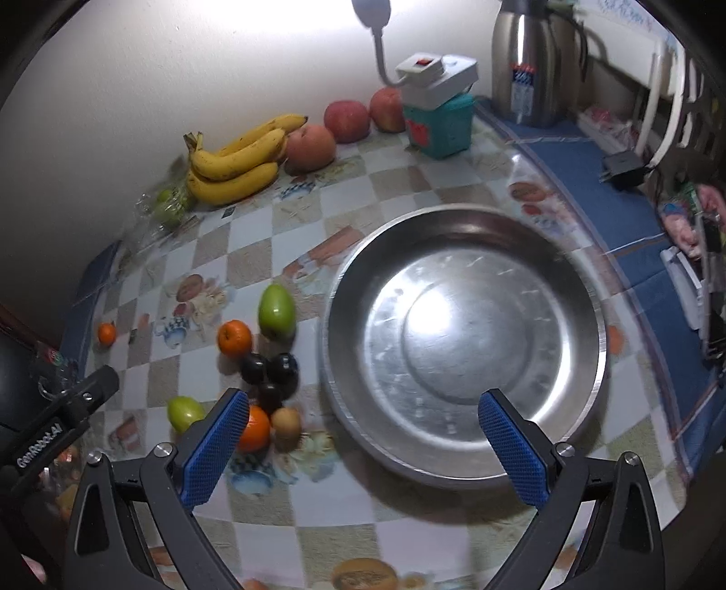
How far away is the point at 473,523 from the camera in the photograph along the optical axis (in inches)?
5.83

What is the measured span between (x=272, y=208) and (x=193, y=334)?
7.52 inches

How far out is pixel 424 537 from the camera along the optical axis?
15.2 cm

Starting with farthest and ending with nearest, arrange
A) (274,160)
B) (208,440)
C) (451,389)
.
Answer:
(274,160), (451,389), (208,440)

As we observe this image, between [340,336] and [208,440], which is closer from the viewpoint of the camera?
[208,440]

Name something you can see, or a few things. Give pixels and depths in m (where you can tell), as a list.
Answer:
- teal box (438,123): 0.271 m
- empty steel basin (463,341): 0.216 m
- steel flask (527,64)

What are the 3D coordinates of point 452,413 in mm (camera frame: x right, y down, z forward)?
(69, 77, 193)

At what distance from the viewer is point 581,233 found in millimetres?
229

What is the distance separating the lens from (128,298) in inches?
13.90

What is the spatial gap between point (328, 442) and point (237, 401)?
5.05 inches

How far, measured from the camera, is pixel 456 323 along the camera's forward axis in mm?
224

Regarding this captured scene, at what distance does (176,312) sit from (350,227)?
0.820 feet

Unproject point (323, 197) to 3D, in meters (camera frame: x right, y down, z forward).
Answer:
(-0.048, -0.145, 0.328)

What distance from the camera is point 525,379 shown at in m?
0.189

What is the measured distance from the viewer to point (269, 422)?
216 mm

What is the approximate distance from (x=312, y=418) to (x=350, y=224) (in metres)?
0.203

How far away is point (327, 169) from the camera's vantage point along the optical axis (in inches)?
14.03

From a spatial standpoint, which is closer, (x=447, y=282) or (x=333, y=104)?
(x=447, y=282)
